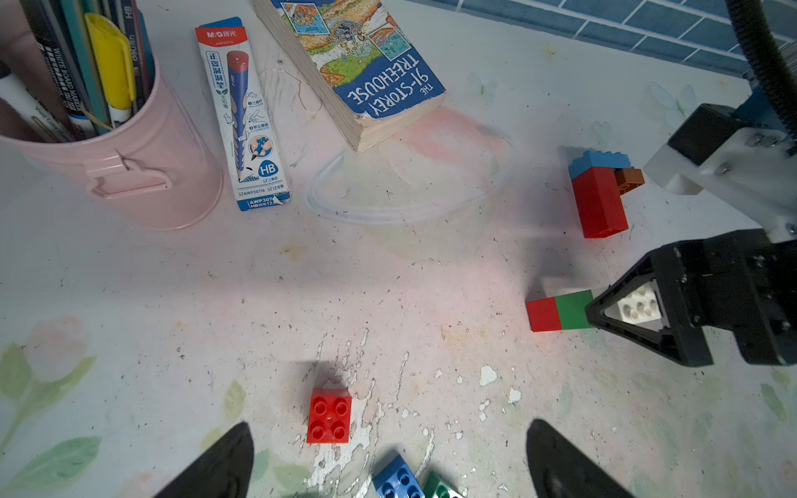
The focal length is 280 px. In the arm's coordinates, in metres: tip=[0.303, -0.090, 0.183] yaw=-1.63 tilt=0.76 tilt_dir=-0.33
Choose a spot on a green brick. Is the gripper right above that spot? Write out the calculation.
Green brick: pixel (571, 303)
Where the gripper would land: (342, 373)
Error right in the image ≈ 0.209 m
Error up in the image ≈ 0.059 m
Image right, in the arm's axes = (cos(yaw), sin(yaw)) = (cos(-1.63), sin(-1.63)) = (-0.059, -0.998)
Image up, in the arm's axes = (-sin(yaw), cos(yaw)) = (0.998, -0.059)
Move = error right · image right + error up · image up = 0.209 · (-0.059, -0.998) + 0.059 · (0.998, -0.059) = (0.047, -0.212) m
Target = tip + move = (0.303, -0.090) + (0.047, -0.212) = (0.350, -0.302) m
Distance to move = √(0.047² + (-0.212)²) = 0.217 m
Lined up (within 0.02 m)? 0.217 ≥ 0.02, so no
